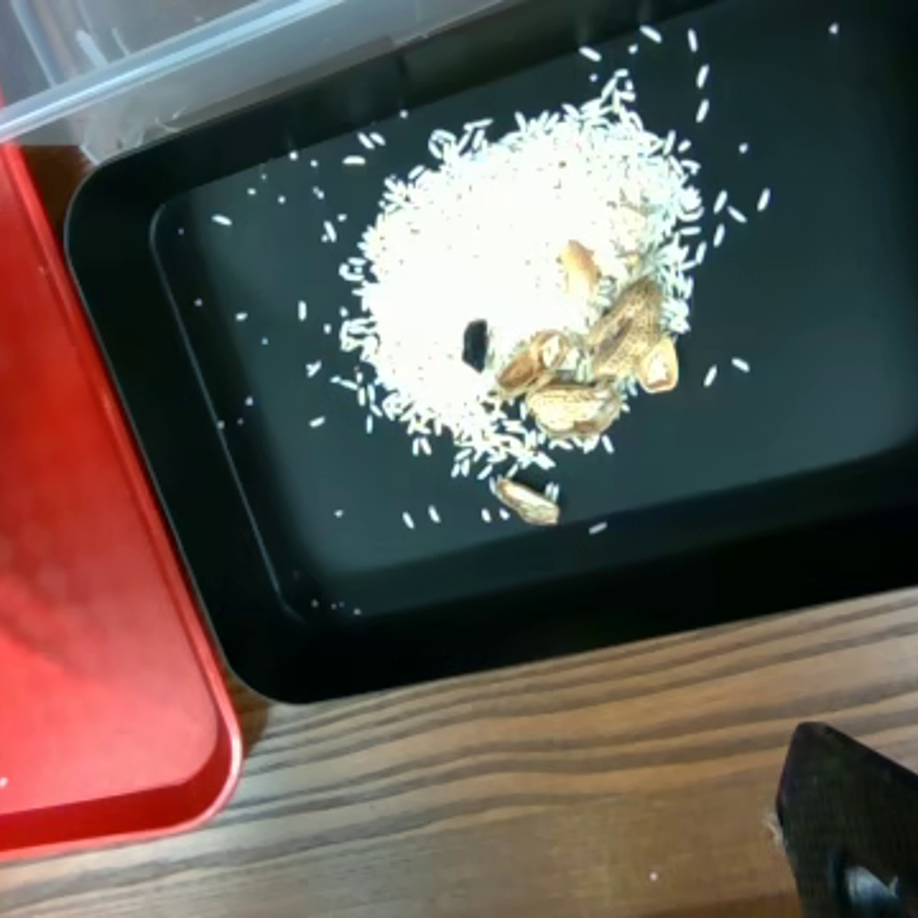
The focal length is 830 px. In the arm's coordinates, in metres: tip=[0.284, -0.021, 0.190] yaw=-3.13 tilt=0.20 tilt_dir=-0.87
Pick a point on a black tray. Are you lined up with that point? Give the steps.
Black tray: pixel (891, 462)
Going straight down, the gripper lands at: (457, 404)
Error right in the image ≈ 0.141 m
Error up in the image ≈ -0.015 m
Image right, in the arm's axes = (cos(yaw), sin(yaw)) = (cos(-3.13), sin(-3.13)) = (-1.000, -0.012)
Image up, in the arm's axes = (-sin(yaw), cos(yaw)) = (0.012, -1.000)
Move = error right · image right + error up · image up = 0.141 · (-1.000, -0.012) + (-0.015) · (0.012, -1.000) = (-0.141, 0.013) m
New position = tip + move = (0.284, -0.021) + (-0.141, 0.013) = (0.143, -0.008) m
Distance to move = √((-0.141)² + 0.013²) = 0.142 m
Lined up (within 0.02 m)? 0.142 ≥ 0.02, so no
